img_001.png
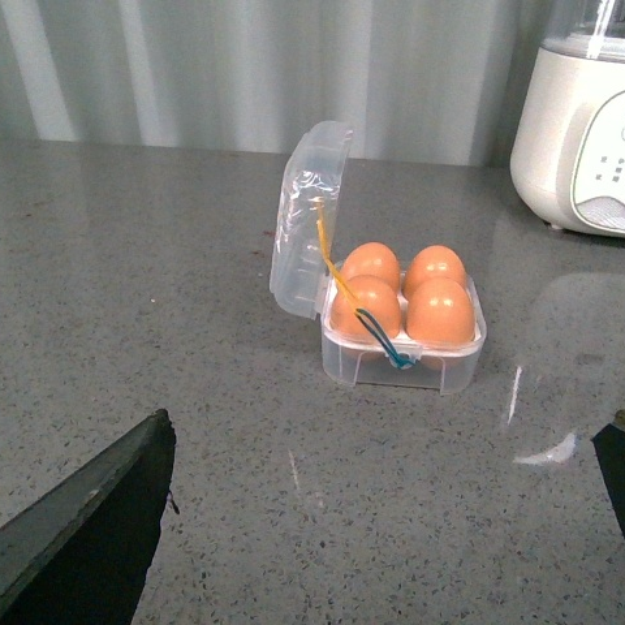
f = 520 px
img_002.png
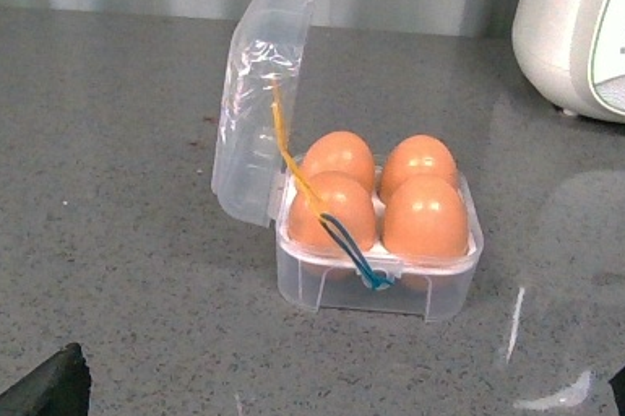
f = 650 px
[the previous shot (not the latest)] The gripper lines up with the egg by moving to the right.
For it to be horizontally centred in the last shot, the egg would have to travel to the left.
